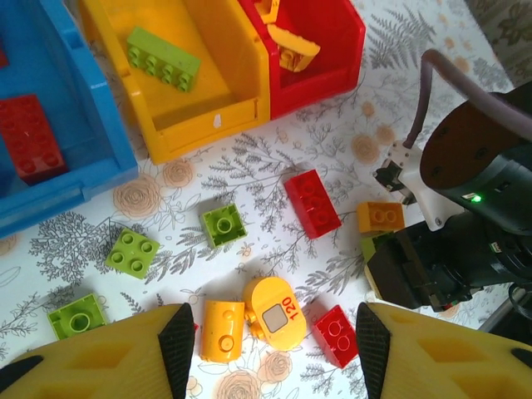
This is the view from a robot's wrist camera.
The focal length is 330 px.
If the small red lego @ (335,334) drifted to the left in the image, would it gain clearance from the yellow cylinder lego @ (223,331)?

no

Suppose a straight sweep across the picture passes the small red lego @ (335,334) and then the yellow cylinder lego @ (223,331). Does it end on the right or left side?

left

